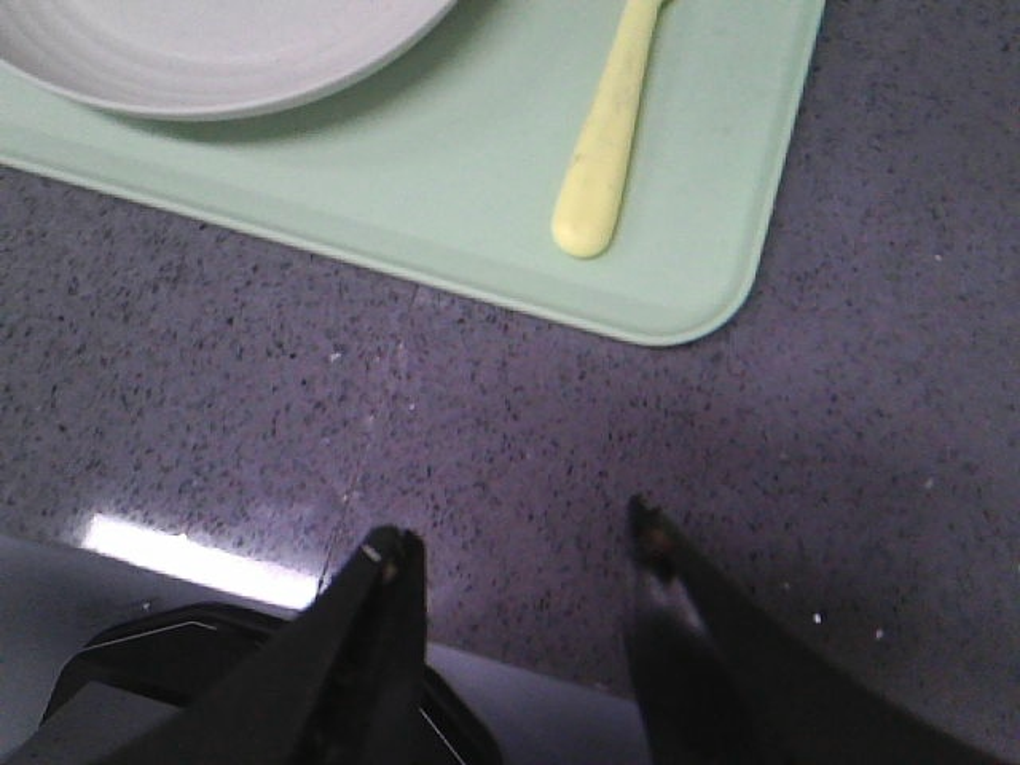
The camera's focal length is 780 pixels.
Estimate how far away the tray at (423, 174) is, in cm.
27.7
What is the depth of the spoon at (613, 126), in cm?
28.7
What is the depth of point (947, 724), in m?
0.246
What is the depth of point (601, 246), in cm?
27.6
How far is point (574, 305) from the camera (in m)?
0.272
